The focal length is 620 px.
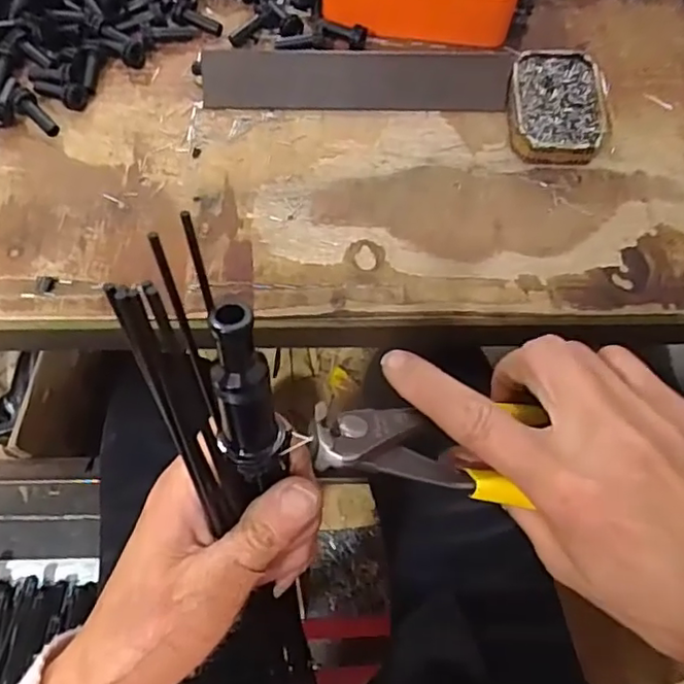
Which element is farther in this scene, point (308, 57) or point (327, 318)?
point (308, 57)

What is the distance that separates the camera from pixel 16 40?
45.7 cm

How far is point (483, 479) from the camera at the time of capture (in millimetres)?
226

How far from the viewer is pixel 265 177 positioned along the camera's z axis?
1.410 feet

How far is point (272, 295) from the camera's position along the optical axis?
39.3 centimetres

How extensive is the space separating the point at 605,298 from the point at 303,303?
190mm

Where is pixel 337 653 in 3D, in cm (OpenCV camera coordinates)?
(-0.7, 47.2, 94.5)

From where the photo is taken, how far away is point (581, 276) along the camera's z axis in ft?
1.312

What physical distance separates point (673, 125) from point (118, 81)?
1.316 ft

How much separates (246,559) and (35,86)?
1.286 feet

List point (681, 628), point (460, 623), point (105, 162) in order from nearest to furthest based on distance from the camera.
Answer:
1. point (681, 628)
2. point (460, 623)
3. point (105, 162)

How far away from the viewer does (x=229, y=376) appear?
0.198m

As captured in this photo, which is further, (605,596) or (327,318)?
(327,318)

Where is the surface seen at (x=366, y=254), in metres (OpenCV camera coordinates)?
(0.016, -0.057, 0.407)

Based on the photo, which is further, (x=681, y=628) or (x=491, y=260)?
(x=491, y=260)

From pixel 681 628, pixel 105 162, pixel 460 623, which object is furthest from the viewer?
pixel 105 162

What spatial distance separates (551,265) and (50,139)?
13.98 inches

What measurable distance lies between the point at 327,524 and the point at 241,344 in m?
0.889

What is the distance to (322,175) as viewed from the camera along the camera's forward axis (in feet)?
1.407

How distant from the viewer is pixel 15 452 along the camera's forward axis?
0.884 meters

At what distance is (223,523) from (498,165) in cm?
31.4

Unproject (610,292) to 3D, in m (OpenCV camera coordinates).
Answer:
(0.170, -0.032, 0.395)

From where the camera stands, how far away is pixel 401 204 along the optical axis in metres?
0.423
